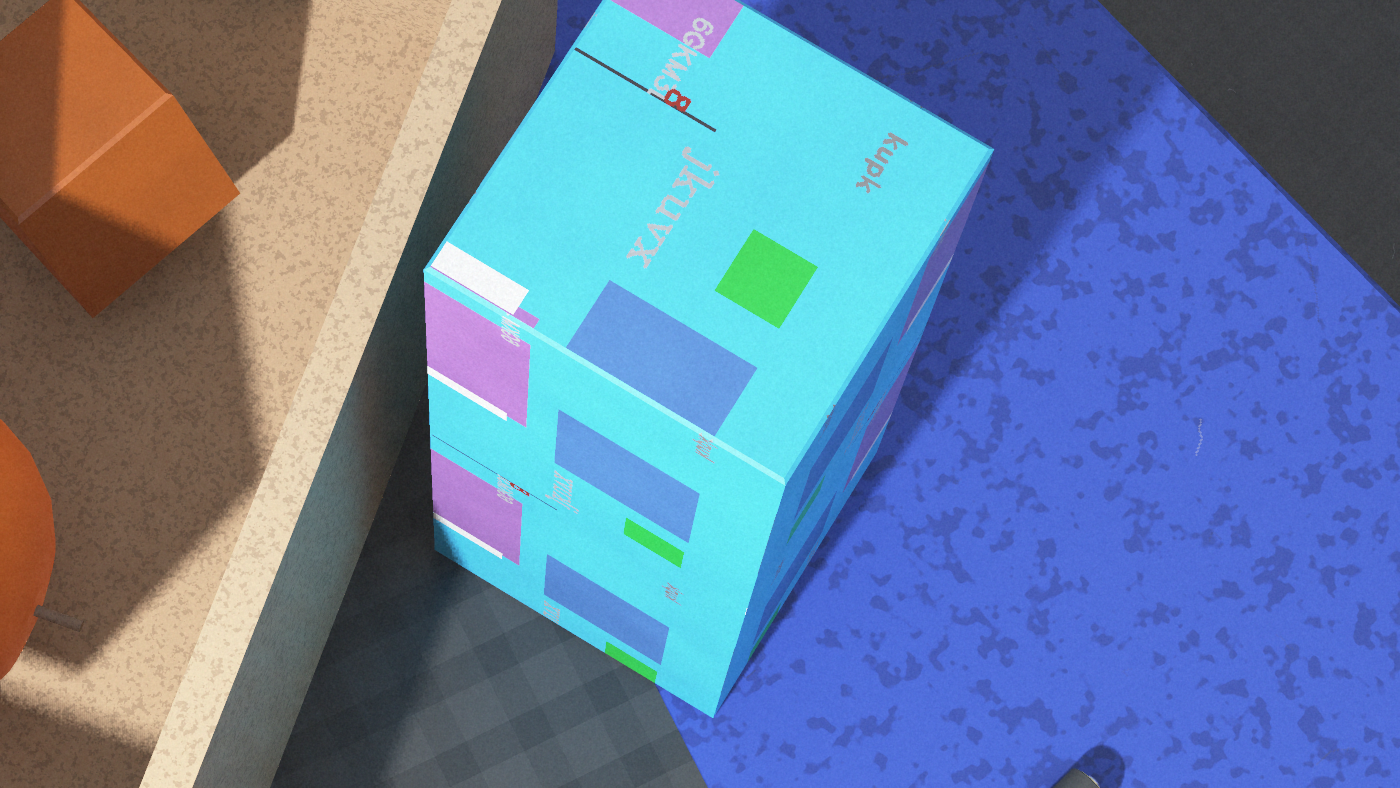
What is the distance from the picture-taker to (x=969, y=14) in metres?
0.885

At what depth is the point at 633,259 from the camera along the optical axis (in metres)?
0.650

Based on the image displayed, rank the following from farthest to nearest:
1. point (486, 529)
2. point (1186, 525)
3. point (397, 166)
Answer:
point (1186, 525) → point (486, 529) → point (397, 166)

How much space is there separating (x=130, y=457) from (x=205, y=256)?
0.162 ft

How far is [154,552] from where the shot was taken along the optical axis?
0.835 metres

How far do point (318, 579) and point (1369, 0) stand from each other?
1.122 meters

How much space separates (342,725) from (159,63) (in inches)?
6.27

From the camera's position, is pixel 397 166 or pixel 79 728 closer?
pixel 397 166

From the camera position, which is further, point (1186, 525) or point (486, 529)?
point (1186, 525)

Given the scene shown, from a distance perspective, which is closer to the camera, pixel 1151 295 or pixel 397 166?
pixel 397 166

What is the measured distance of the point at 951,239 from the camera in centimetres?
68.8

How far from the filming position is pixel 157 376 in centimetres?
84.6

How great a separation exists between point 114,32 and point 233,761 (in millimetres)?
200

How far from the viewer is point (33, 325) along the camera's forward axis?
2.781ft

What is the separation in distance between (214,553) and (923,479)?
6.26 inches

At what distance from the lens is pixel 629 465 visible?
686mm

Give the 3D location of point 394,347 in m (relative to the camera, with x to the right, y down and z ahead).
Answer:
(-0.062, -0.009, 0.773)

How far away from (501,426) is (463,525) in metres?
0.094

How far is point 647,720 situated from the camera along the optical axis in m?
0.834

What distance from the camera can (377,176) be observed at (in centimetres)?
86.2

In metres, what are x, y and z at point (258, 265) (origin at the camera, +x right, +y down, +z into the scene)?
(-0.100, -0.029, 0.855)

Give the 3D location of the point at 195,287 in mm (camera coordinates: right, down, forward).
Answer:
(-113, -24, 852)

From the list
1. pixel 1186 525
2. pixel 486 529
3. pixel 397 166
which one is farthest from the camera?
pixel 1186 525
